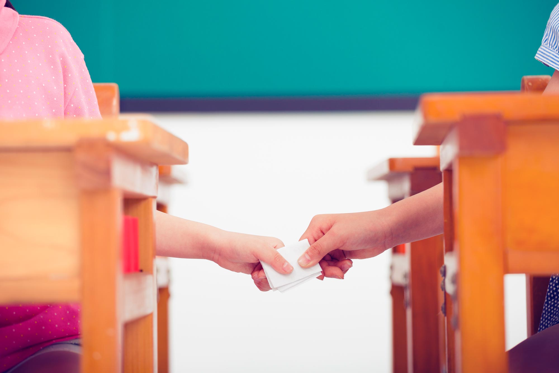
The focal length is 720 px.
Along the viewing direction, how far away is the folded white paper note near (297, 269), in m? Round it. 0.83 m.
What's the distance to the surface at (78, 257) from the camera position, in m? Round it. 0.54 m.
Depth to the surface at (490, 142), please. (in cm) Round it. 54 cm.
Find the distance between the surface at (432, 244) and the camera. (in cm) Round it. 96 cm.
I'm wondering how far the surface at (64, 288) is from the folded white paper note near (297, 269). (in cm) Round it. 34 cm.
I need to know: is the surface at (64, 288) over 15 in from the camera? Yes.
